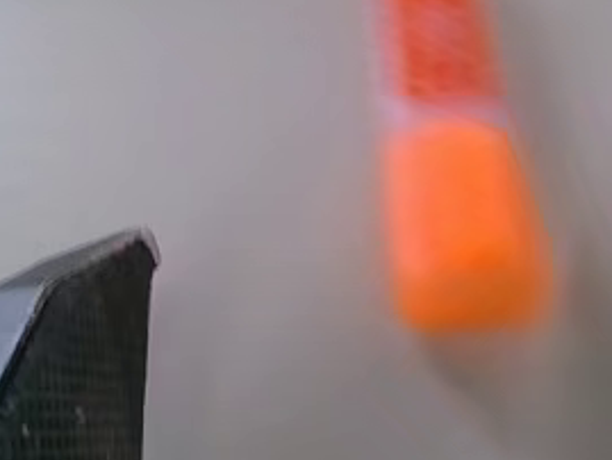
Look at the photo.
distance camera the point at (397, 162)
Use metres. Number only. 0.152
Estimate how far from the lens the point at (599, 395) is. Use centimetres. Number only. 14.0
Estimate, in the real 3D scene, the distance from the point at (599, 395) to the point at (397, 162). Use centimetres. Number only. 5.0
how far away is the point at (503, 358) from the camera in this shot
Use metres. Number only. 0.143
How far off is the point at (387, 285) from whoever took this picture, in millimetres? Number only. 151
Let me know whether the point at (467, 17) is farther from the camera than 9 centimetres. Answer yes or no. Yes
